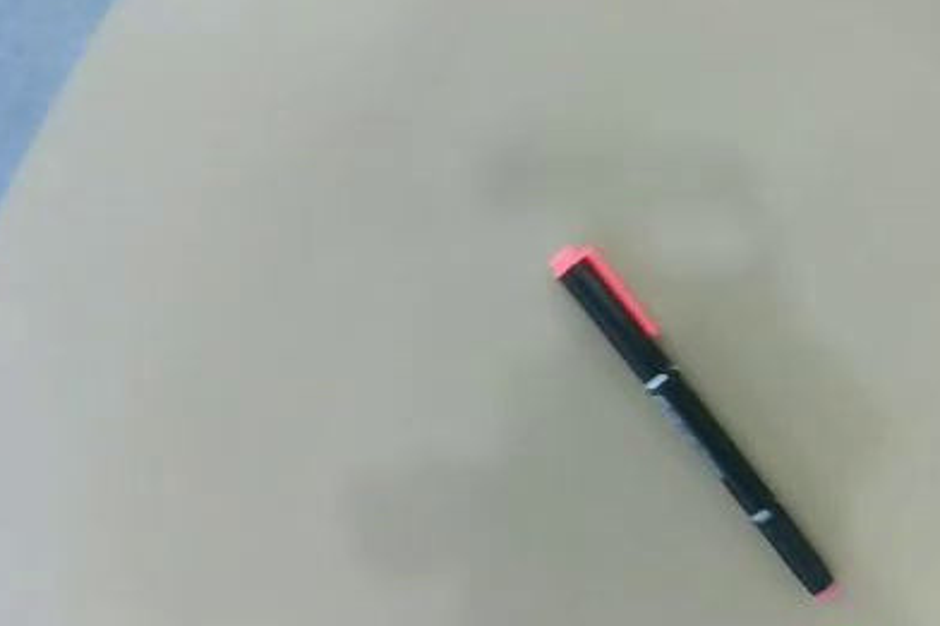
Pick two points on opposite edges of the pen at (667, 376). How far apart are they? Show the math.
Physical size ≈ 13.5 cm
Opposite edges: (566, 250), (835, 587)
Size in the image = √((835 - 566)² + (587 - 250)²) = 431 px
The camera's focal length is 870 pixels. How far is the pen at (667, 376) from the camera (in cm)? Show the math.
Depth = focal length × physical size / size in the image = 870 × 13.5 / 431 = 27.3 cm
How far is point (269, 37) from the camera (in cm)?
26.9
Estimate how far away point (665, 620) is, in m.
0.283
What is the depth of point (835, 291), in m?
0.254
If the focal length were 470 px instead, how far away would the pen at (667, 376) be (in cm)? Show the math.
Depth = focal length × physical size / size in the image = 470 × 13.5 / 431 = 14.7 cm
